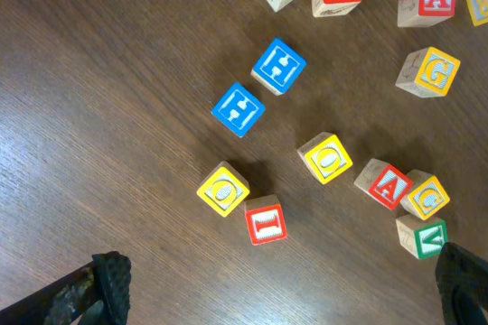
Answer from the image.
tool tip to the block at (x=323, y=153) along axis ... 14.3 centimeters
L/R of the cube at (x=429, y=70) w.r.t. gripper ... right
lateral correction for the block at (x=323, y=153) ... right
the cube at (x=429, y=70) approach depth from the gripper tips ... 17.1 centimeters
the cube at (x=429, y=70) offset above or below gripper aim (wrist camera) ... up 3.6 centimeters
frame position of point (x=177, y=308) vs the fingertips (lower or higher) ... lower
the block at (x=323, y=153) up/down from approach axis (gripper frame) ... down 2.4 centimeters
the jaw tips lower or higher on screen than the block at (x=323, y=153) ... lower
